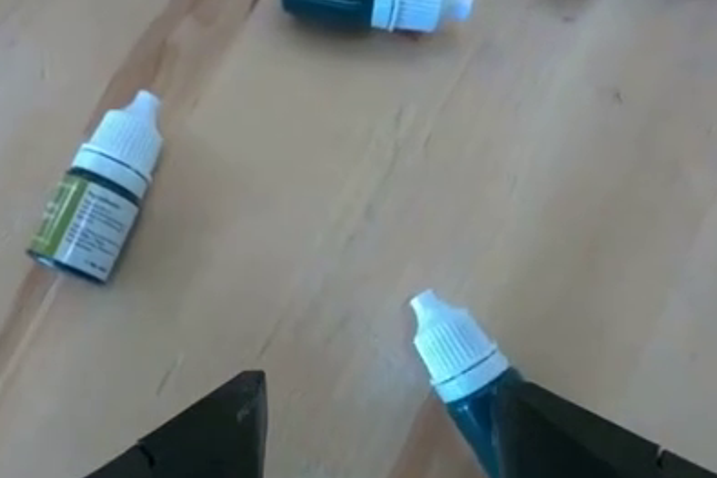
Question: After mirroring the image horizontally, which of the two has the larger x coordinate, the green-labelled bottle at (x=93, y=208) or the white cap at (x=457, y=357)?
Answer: The green-labelled bottle.

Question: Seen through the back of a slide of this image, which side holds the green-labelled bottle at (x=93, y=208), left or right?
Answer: Right.

